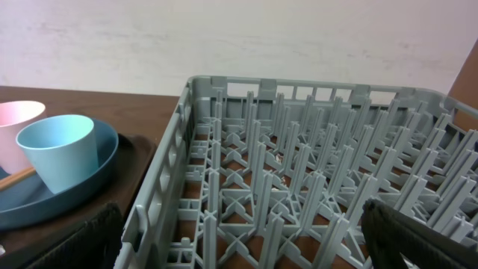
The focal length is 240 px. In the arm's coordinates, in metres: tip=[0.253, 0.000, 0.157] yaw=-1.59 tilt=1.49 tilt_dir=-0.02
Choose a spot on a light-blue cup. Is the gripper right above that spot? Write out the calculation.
Light-blue cup: pixel (57, 148)
Going straight down, the gripper lands: below the picture
Error right in the picture: about -0.191 m
Error up in the picture: about 0.148 m
Picture right, in the arm's axes = (cos(yaw), sin(yaw)) = (cos(-1.59), sin(-1.59)) = (-0.019, -1.000)
Picture up, in the arm's axes = (-sin(yaw), cos(yaw)) = (1.000, -0.019)
Move = error right * picture right + error up * picture up = -0.191 * (-0.019, -1.000) + 0.148 * (1.000, -0.019) = (0.152, 0.188) m
Target = tip + move = (0.253, 0.000) + (0.152, 0.188) = (0.405, 0.188) m
Length of the move = sqrt(0.152^2 + 0.188^2) = 0.242 m
Lined up (within 0.02 m)? 0.242 >= 0.02, so no
